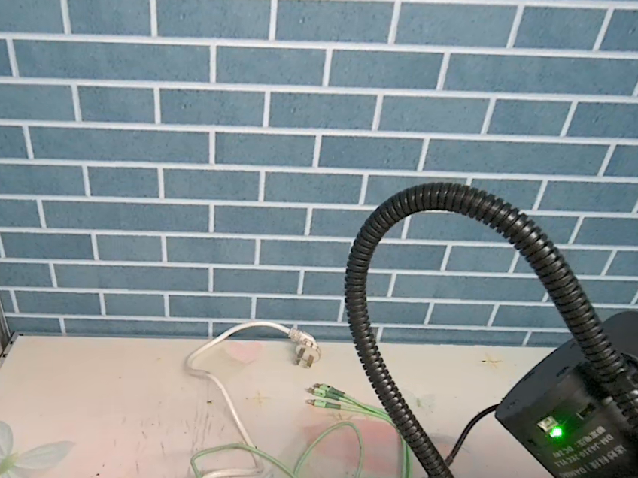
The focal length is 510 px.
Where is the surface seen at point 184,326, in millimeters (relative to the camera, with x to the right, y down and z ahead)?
(-201, 121, 717)

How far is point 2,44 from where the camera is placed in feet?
1.796

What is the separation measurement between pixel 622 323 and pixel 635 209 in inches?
22.62

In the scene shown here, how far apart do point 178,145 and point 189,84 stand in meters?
0.064

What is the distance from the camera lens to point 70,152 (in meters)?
0.600

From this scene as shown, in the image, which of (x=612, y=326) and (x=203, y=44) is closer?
(x=612, y=326)

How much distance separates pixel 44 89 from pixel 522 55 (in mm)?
521

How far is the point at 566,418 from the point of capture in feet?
0.744

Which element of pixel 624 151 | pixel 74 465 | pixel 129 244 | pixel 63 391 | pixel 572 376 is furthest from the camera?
pixel 624 151

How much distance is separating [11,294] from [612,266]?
2.719 ft

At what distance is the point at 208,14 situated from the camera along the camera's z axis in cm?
57.2

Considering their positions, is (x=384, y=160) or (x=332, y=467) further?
(x=384, y=160)

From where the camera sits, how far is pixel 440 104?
64.9 centimetres

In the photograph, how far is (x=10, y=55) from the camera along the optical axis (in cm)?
55.1

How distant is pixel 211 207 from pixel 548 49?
0.397 meters

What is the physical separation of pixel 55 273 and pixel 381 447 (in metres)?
0.478

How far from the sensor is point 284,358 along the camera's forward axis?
661 mm

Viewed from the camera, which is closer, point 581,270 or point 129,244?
point 129,244

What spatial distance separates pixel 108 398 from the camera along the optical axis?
549 millimetres

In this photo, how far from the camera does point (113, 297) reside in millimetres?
682

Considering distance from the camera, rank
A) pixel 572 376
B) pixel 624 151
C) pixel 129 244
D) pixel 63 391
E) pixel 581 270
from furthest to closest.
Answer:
pixel 581 270, pixel 624 151, pixel 129 244, pixel 63 391, pixel 572 376

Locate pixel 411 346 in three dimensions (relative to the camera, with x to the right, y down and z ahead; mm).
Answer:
(122, 146, 724)

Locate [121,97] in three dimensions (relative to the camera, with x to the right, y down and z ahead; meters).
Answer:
(-0.229, -0.147, 0.588)
